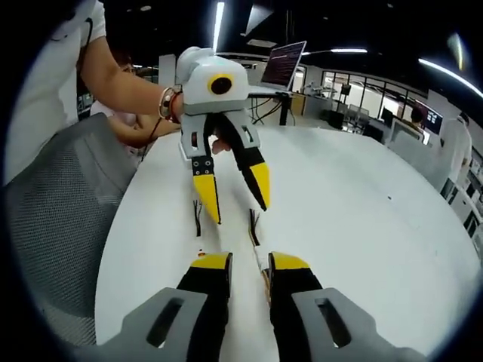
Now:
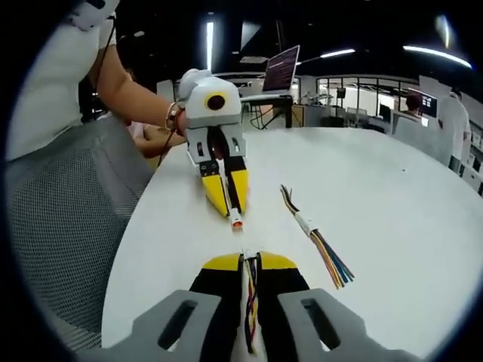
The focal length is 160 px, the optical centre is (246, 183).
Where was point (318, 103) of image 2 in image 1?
[321, 95]
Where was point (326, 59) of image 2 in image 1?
[336, 54]
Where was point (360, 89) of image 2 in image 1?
[366, 88]
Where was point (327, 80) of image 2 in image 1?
[333, 74]
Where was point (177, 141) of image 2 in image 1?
[163, 132]
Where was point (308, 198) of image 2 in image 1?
[274, 227]
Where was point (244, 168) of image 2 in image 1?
moved
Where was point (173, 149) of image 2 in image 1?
[160, 141]
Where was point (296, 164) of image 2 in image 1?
[275, 179]
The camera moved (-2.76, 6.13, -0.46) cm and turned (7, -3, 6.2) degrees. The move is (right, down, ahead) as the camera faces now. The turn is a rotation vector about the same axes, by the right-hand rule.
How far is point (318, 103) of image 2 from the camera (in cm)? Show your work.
In image 1: (321, 95)
Lens distortion: too large to triangulate
Depth ≈ 465.0 cm
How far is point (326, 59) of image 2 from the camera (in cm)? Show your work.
In image 1: (336, 54)
Lens distortion: too large to triangulate
Depth ≈ 368.2 cm
